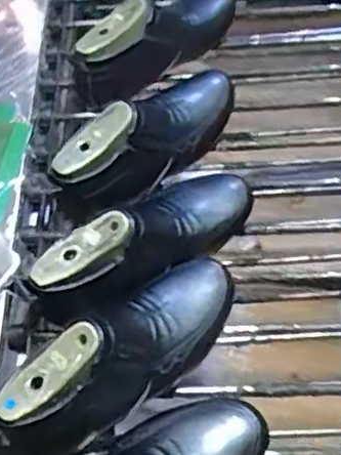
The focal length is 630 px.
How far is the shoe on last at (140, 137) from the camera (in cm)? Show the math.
Edges: (56, 196), (233, 85)
Physical size ≈ 24.3 cm
Size in pixels = √((233 - 56)² + (196 - 85)²) = 209 px
Distance = focal length · physical size / size in pixels = 630 · 24.3 / 209 = 73.2 cm
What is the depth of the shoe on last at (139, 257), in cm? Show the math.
Edges: (34, 295), (249, 186)
Physical size ≈ 25.7 cm
Size in pixels = √((249 - 34)² + (295 - 186)²) = 241 px
Distance = focal length · physical size / size in pixels = 630 · 25.7 / 241 = 67.2 cm
